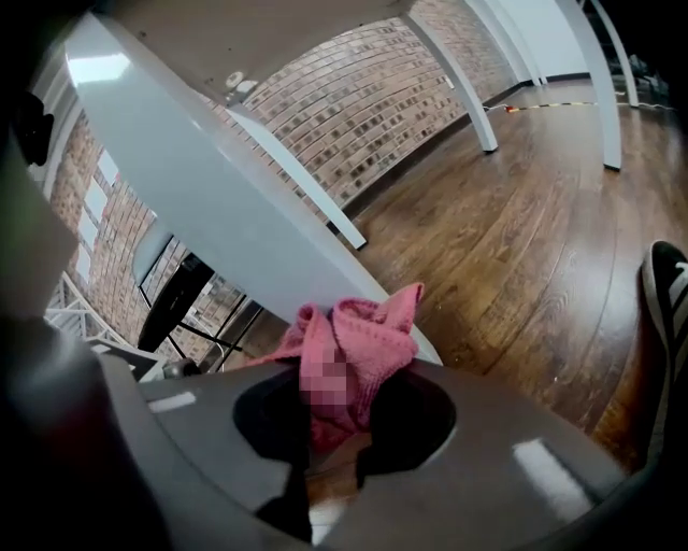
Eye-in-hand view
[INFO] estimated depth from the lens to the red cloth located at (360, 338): 7.8 centimeters
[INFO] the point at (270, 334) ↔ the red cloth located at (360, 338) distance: 75.6 centimeters
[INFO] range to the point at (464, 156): 59.0 centimeters
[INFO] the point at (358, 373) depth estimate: 7.1 centimeters
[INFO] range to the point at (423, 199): 58.6 centimeters
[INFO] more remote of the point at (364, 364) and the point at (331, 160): the point at (331, 160)
